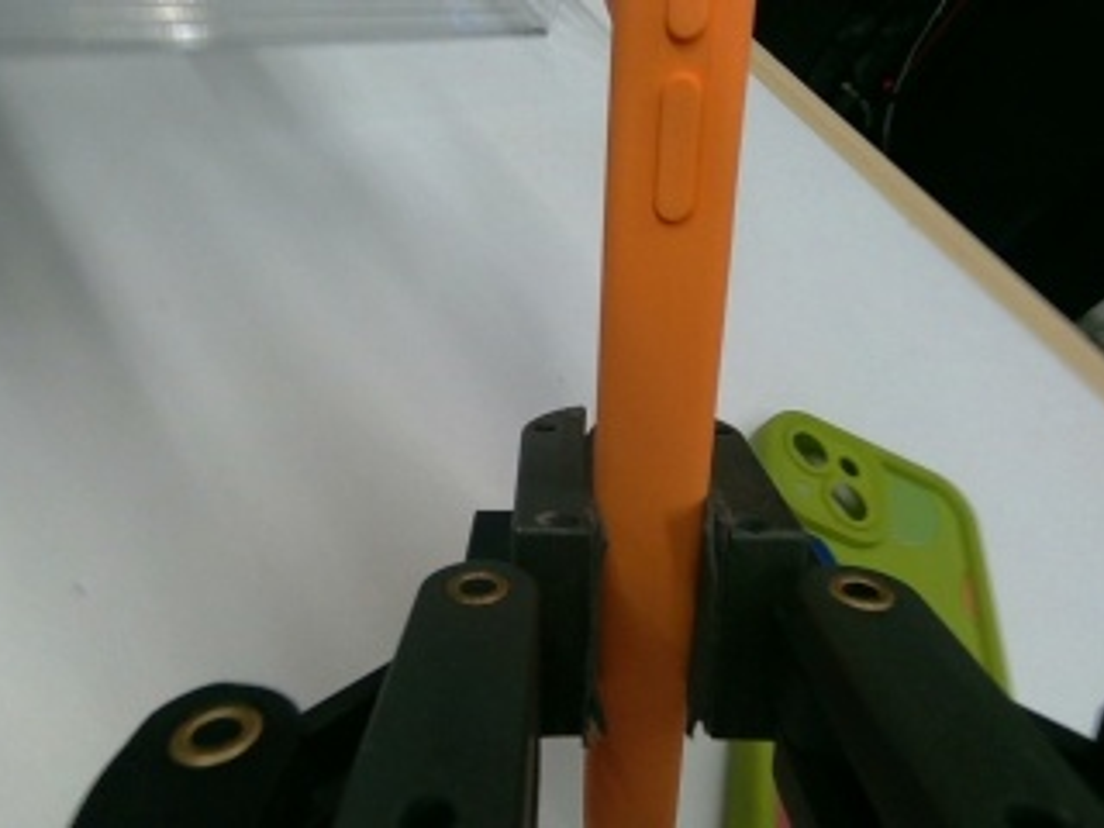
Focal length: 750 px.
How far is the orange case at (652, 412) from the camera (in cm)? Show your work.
True size: about 1.2 cm
Edges: (599, 411), (716, 415)
Size in pixels = sqrt((716 - 599)^2 + (415 - 411)^2) = 117 px
Distance from the camera = focal length * true size / size in pixels = 750 * 1.2 / 117 = 7.7 cm
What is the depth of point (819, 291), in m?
0.296
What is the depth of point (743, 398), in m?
0.241
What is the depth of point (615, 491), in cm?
7.9
